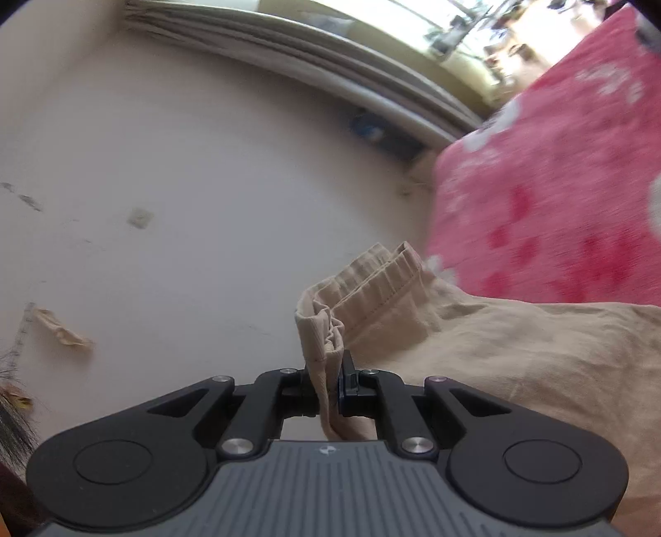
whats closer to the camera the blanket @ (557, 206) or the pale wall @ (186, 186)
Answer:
the blanket
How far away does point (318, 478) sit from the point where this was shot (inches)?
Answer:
around 1.9 inches
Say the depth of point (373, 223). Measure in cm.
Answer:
around 145.2 centimetres
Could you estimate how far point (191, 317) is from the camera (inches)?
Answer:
around 42.6 inches
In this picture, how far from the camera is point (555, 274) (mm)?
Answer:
around 297 millimetres
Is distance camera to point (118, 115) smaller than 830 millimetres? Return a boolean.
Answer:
false
